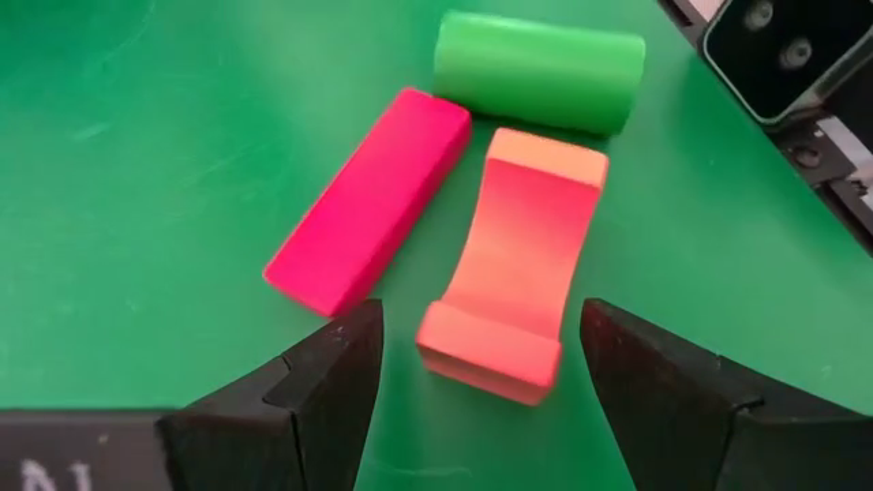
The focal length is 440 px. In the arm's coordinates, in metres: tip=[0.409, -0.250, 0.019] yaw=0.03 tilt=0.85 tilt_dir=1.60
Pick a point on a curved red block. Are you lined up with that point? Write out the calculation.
Curved red block: at (512, 259)
Spot straight below the gripper: (480, 326)
Offset right in the picture ≈ 0.007 m
Offset up in the picture ≈ 0.015 m
Picture right, in the arm's axes = (cos(yaw), sin(yaw)) = (cos(0.03), sin(0.03)) = (1.000, 0.030)
Picture up, in the arm's axes = (-sin(yaw), cos(yaw)) = (-0.030, 1.000)
Move = offset right * picture right + offset up * picture up = 0.007 * (1.000, 0.030) + 0.015 * (-0.030, 1.000) = (0.007, 0.015) m
Target = tip + move = (0.409, -0.250) + (0.007, 0.015) = (0.416, -0.235) m
Distance to move = sqrt(0.007^2 + 0.015^2) = 0.017 m
Lined up (within 0.02 m)? 0.017 < 0.02, so yes
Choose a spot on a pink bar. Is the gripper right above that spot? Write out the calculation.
Pink bar: at (373, 194)
Spot straight below the gripper: (480, 326)
Offset right in the picture ≈ -0.029 m
Offset up in the picture ≈ 0.038 m
Picture right, in the arm's axes = (cos(yaw), sin(yaw)) = (cos(0.03), sin(0.03)) = (1.000, 0.030)
Picture up, in the arm's axes = (-sin(yaw), cos(yaw)) = (-0.030, 1.000)
Move = offset right * picture right + offset up * picture up = -0.029 * (1.000, 0.030) + 0.038 * (-0.030, 1.000) = (-0.030, 0.037) m
Target = tip + move = (0.409, -0.250) + (-0.030, 0.037) = (0.379, -0.213) m
Distance to move = sqrt((-0.030)^2 + 0.037^2) = 0.048 m
Lined up (within 0.02 m)? 0.048 >= 0.02, so no
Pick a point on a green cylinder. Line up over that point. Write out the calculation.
Green cylinder: at (539, 68)
Spot straight below the gripper: (480, 326)
Offset right in the picture ≈ 0.018 m
Offset up in the picture ≈ 0.069 m
Picture right, in the arm's axes = (cos(yaw), sin(yaw)) = (cos(0.03), sin(0.03)) = (1.000, 0.030)
Picture up, in the arm's axes = (-sin(yaw), cos(yaw)) = (-0.030, 1.000)
Move = offset right * picture right + offset up * picture up = 0.018 * (1.000, 0.030) + 0.069 * (-0.030, 1.000) = (0.016, 0.070) m
Target = tip + move = (0.409, -0.250) + (0.016, 0.070) = (0.425, -0.180) m
Distance to move = sqrt(0.016^2 + 0.070^2) = 0.072 m
Lined up already (within 0.02 m)? 0.072 >= 0.02, so no
